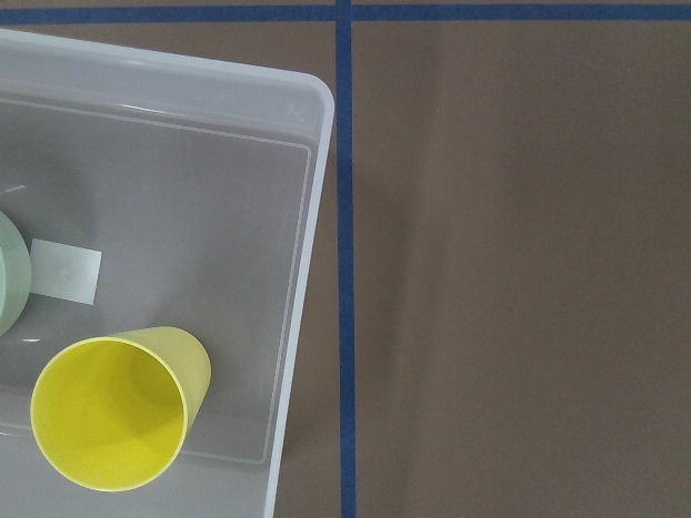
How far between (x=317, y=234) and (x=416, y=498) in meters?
0.183

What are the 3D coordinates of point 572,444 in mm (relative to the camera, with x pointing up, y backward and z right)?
(-120, -334, 147)

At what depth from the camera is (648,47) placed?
1.053 ft

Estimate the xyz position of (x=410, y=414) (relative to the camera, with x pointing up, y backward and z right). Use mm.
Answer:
(-100, -333, 42)

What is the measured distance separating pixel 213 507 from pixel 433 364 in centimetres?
16.0

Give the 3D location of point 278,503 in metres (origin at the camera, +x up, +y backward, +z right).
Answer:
(-0.160, -0.337, -0.044)

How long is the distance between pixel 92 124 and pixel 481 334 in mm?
279

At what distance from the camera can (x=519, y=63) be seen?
32.2cm

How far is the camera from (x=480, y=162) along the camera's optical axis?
325mm

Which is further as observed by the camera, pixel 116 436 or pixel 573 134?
pixel 573 134

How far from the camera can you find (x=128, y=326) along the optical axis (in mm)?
333

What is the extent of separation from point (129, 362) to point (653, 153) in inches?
14.04

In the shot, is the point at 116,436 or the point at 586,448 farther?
the point at 586,448

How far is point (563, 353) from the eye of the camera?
13.04 inches

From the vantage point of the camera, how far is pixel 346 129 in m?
0.325

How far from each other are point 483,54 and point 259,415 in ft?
0.884

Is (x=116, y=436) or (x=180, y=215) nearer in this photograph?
(x=116, y=436)

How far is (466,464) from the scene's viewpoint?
33.4 centimetres

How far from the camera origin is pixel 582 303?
0.330 meters

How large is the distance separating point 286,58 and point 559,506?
0.337 meters

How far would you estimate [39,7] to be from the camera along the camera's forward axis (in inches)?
12.65
